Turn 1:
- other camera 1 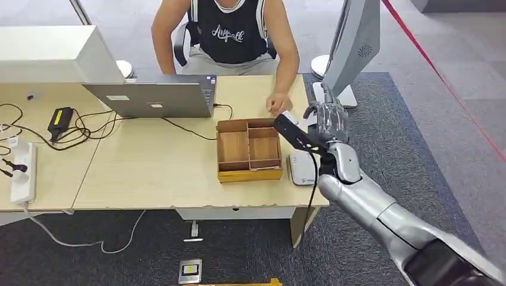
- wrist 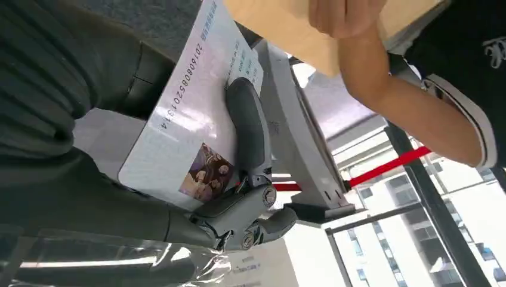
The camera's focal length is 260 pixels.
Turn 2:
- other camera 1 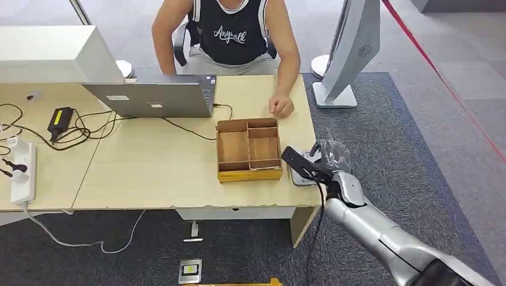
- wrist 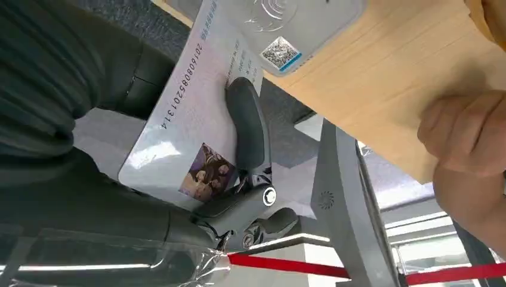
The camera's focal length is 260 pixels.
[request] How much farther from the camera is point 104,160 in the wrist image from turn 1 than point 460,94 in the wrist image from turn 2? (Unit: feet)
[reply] 7 feet
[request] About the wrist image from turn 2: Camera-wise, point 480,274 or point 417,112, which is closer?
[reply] Point 417,112
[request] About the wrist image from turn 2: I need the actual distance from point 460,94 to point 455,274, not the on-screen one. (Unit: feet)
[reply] 4 feet
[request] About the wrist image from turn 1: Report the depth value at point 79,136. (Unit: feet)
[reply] 6 feet
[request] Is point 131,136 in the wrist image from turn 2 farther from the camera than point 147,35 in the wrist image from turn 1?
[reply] Yes
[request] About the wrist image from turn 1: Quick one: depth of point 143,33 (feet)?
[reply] 4 feet
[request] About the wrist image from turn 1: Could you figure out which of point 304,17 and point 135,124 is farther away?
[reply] Point 135,124
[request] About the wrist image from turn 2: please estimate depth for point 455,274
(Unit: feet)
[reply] 4 feet
